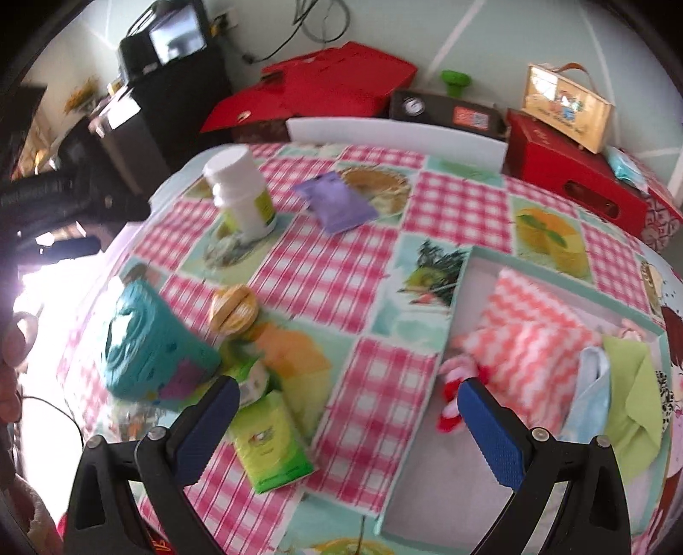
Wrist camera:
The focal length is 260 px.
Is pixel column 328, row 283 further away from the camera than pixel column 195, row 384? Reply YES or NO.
YES
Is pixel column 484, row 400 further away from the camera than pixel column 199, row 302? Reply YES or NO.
NO
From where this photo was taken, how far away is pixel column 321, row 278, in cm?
24.4 centimeters
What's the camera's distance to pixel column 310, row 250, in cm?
26.6 centimeters
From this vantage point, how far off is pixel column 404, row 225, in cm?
26.7 centimeters
